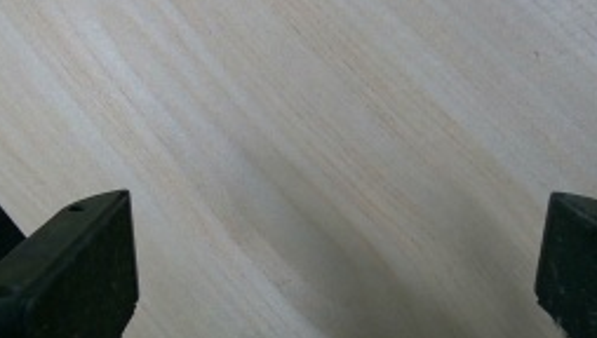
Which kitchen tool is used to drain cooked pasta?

A colander

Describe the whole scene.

A light wood-look surface fills the view, with soft shadows falling across its lower part. Dark gripper fingers reach in from the lower left and lower right, and nothing is held between them.

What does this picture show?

It shows a bare, pale wood-grain surface seen between two dark gripper fingers.

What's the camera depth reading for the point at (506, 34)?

about 121 millimeters

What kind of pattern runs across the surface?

It has diagonal streaks of wood grain.

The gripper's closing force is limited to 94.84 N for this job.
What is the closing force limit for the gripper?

The closing force limit is 94.84 N.

